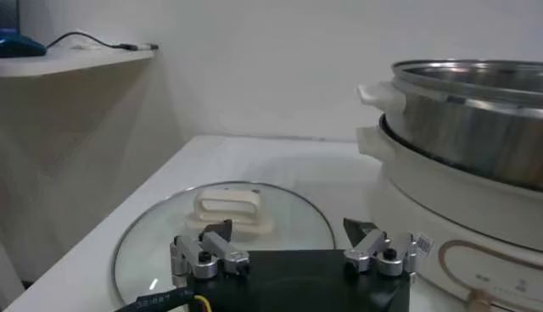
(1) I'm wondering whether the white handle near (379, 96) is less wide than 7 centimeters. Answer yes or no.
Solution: Yes.
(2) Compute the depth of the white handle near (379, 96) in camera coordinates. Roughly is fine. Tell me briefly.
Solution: 31 centimeters from the camera.
